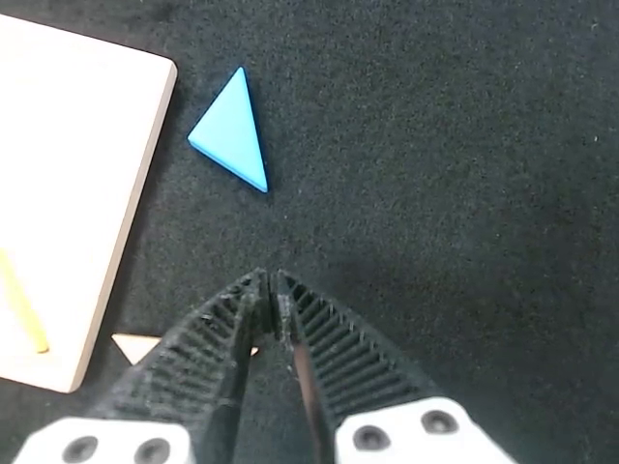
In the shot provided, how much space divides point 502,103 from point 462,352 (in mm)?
98

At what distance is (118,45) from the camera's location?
163 millimetres

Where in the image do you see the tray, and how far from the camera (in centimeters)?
(117, 164), 15.6 centimeters

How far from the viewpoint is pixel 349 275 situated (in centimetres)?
16.2

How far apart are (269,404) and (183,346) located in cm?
6.7

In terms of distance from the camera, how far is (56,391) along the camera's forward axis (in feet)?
0.471

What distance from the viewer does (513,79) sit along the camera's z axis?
17.8cm

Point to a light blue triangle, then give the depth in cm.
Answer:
(231, 135), 15.9 cm

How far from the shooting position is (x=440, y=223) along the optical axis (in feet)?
0.547

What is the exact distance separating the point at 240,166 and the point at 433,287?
0.084m

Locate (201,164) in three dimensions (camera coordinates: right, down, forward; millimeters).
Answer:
(-38, -23, 164)

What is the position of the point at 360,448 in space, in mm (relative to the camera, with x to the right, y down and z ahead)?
(9, 37, 74)

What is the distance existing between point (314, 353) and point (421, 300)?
75 mm

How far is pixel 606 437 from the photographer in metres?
0.159

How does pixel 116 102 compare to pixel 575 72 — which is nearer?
pixel 116 102

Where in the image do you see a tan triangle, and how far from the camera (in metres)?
[136, 346], 0.148 metres

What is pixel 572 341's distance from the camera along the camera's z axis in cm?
16.3

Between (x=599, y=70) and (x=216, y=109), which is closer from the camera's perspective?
(x=216, y=109)

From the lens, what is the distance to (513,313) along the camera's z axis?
0.164 m
